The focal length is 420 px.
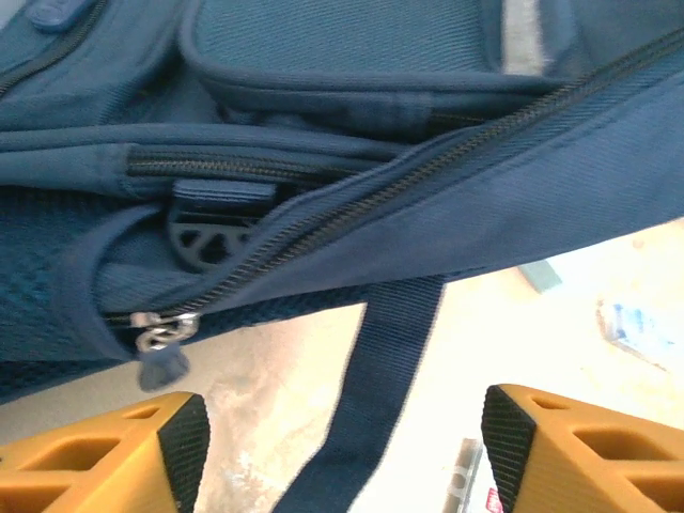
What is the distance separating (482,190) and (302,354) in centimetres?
16.0

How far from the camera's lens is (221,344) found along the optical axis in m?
0.211

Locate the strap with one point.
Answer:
[385,364]

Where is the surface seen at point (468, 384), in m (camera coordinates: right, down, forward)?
(0.082, 0.082, 0.260)

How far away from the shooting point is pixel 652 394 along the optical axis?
1.054 feet

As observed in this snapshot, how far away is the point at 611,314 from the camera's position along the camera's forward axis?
0.337m

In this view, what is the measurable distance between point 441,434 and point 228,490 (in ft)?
0.398

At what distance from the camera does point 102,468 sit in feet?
0.199

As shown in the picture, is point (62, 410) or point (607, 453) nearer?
point (607, 453)

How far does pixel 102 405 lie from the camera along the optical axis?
17.9cm

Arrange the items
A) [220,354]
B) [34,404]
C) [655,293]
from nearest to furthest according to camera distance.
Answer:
[34,404] < [220,354] < [655,293]

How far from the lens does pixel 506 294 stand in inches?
12.00

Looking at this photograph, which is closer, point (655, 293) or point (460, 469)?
point (460, 469)

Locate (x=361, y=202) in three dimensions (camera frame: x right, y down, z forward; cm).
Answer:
(0.5, -1.1, 9.2)

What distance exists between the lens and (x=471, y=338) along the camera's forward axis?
0.904 ft

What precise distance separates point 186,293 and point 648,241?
18.59 inches

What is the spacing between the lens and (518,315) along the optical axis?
30.1cm
